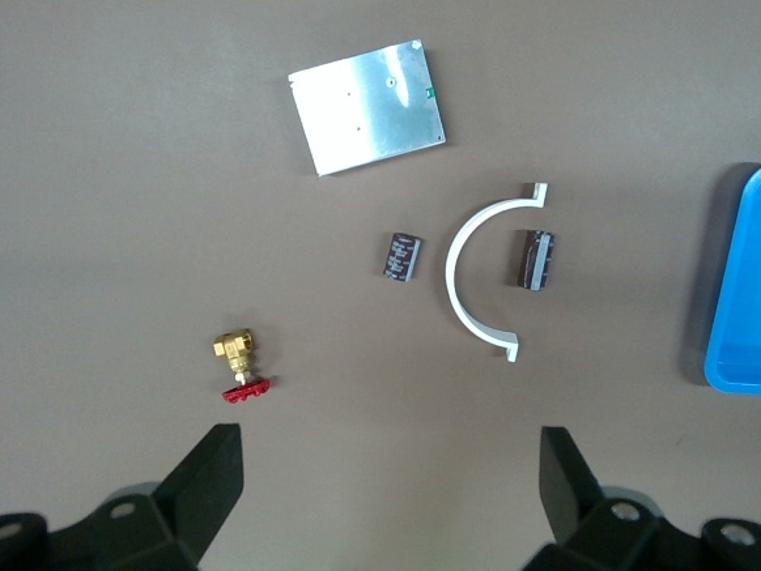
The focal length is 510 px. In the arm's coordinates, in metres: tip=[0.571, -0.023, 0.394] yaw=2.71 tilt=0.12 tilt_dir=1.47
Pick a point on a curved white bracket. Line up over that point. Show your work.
Curved white bracket: at (501, 339)
Spot straight below the gripper: (399, 252)
Error right in the image ≈ 0.110 m
Error up in the image ≈ -0.100 m
Image right, in the arm's axes = (cos(yaw), sin(yaw)) = (cos(2.71), sin(2.71)) = (-0.908, 0.418)
Image up, in the arm's axes = (-sin(yaw), cos(yaw)) = (-0.418, -0.908)
Move = error right · image right + error up · image up = 0.110 · (-0.908, 0.418) + (-0.100) · (-0.418, -0.908) = (-0.058, 0.137) m
Target = tip + move = (0.571, -0.023) + (-0.058, 0.137) = (0.513, 0.114) m
Length of the move = √((-0.058)² + 0.137²) = 0.149 m
Lined up to begin with (within 0.02 m)? 0.149 ≥ 0.02, so no
